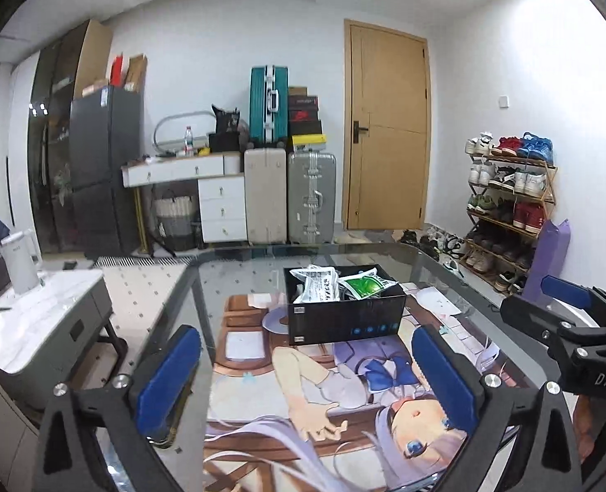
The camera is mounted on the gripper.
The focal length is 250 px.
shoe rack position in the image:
506,209
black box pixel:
345,319
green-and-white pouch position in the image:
366,284
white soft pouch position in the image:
316,286
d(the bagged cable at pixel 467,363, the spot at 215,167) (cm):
not in the image
